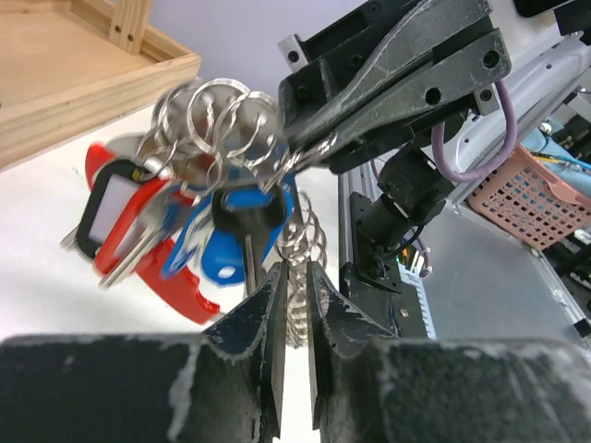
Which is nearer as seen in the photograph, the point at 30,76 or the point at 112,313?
the point at 112,313

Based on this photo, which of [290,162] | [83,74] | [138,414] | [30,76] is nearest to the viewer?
[138,414]

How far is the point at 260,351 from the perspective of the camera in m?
0.075

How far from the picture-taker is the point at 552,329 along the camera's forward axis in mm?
619

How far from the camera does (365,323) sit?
0.276 ft

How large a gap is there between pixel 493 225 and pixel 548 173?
164 mm

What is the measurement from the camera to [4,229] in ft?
0.915

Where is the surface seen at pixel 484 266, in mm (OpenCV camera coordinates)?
(340, 84, 665)

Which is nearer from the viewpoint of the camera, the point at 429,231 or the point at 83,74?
the point at 83,74

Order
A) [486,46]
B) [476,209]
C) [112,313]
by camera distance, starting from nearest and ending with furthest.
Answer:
[486,46] < [112,313] < [476,209]

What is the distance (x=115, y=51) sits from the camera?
0.554m

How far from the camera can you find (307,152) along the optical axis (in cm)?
12.6

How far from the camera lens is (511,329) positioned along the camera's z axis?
0.551 meters

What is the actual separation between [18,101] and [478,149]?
50.9 centimetres

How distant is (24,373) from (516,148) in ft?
2.910

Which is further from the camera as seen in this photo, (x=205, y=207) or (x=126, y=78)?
(x=126, y=78)

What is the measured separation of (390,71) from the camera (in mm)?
146

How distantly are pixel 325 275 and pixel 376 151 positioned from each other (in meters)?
0.099

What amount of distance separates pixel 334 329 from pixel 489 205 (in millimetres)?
875

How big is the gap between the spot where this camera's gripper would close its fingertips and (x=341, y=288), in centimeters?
30.1

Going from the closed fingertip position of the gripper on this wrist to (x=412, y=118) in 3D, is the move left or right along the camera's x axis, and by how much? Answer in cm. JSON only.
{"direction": "right", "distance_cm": 5.9}

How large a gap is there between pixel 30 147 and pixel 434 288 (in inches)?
20.21

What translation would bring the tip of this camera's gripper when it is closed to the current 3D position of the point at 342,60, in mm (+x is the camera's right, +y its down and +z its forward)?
(22, -98, 27)

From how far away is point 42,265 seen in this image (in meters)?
0.274

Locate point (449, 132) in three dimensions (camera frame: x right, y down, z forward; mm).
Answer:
(126, -75, 306)

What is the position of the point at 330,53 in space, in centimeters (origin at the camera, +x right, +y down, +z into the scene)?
(1.4, -8.2, 17.5)

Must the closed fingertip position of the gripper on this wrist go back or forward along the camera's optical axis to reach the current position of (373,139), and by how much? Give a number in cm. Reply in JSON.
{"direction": "forward", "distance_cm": 4.0}
